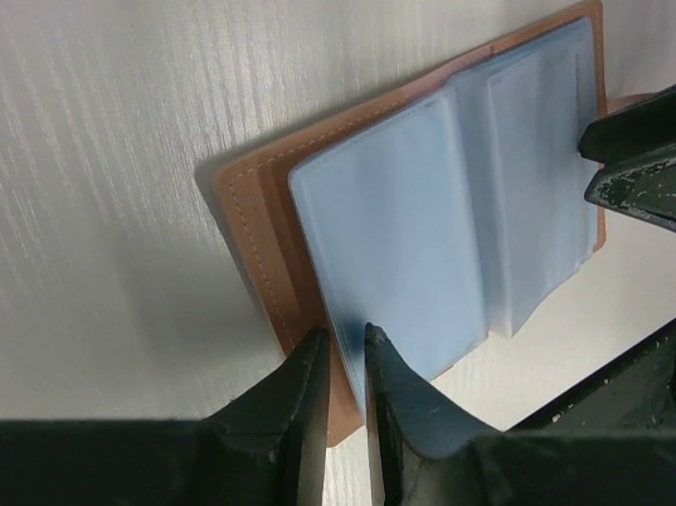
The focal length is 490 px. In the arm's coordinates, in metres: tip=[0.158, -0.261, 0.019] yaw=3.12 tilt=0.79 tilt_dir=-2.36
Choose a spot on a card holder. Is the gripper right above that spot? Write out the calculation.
Card holder: pixel (446, 218)
Spot straight below the gripper: (345, 338)
Gap right in the image: about 0.038 m
Gap up in the image: about 0.032 m
Image right, in the arm's axes = (cos(yaw), sin(yaw)) = (cos(3.12), sin(3.12)) = (-1.000, 0.022)
Image up, in the arm's axes = (-sin(yaw), cos(yaw)) = (-0.022, -1.000)
Move = gap right * image right + gap up * image up = 0.038 * (-1.000, 0.022) + 0.032 * (-0.022, -1.000) = (-0.039, -0.031) m
New position = tip + move = (0.158, -0.261) + (-0.039, -0.031) = (0.119, -0.292) m
Distance to move = sqrt((-0.039)^2 + (-0.031)^2) = 0.050 m
Lined up (within 0.02 m)? 0.050 >= 0.02, so no
